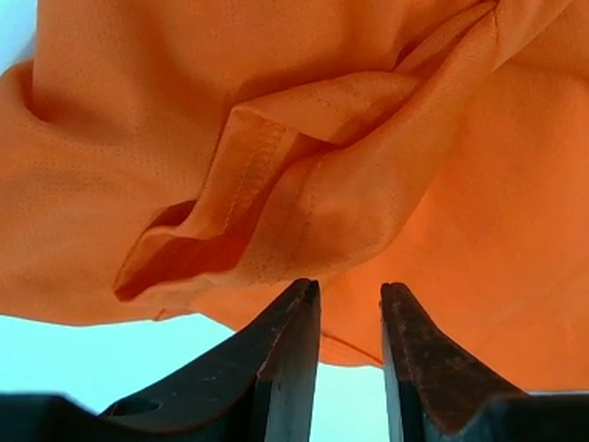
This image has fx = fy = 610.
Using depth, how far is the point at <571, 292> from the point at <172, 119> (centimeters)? 16.4 cm
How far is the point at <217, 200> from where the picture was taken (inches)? 7.5 in
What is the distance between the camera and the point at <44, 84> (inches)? 6.6 in
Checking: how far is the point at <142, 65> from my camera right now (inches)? 6.6 in
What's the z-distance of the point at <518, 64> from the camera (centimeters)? 17.3 cm
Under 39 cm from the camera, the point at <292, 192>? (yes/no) Yes
